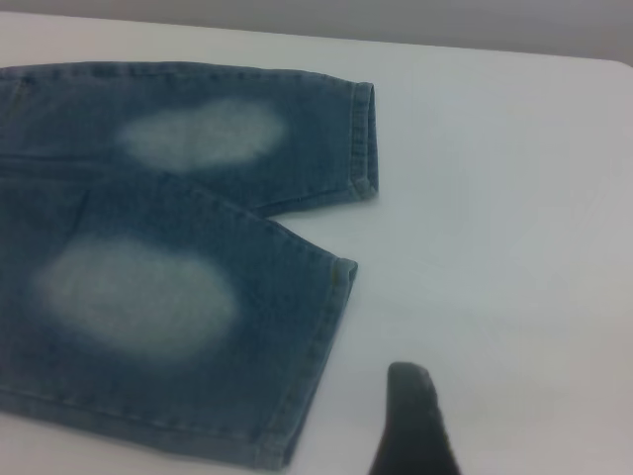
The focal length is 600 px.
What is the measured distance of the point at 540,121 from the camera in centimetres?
64.3

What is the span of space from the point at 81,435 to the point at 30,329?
0.318 feet

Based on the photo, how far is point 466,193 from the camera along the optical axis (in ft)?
1.917

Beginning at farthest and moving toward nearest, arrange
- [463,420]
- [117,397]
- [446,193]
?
1. [446,193]
2. [117,397]
3. [463,420]

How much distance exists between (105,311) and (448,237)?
0.305 m

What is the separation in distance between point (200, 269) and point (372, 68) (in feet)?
1.121

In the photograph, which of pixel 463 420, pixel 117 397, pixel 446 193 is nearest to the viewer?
pixel 463 420

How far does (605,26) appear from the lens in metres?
0.725

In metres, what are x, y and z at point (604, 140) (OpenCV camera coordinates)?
(0.300, -0.106, 0.622)

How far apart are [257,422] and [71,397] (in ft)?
0.451

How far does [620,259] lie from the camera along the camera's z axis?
531 mm

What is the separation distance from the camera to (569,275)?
52.4 centimetres

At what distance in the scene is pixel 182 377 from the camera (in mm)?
449

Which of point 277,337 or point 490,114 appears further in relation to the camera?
point 490,114

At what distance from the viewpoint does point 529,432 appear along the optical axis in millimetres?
443

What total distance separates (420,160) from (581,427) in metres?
0.289

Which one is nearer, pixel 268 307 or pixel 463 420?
pixel 463 420

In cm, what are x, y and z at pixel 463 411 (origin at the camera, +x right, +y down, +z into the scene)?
(2.6, 2.8, 10.2)

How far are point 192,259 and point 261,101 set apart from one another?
0.206m

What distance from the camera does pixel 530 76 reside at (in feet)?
2.255

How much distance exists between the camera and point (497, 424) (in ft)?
1.463

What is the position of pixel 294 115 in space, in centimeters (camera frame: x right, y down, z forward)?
(-1.8, -13.2, 62.2)

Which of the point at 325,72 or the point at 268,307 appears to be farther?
the point at 325,72
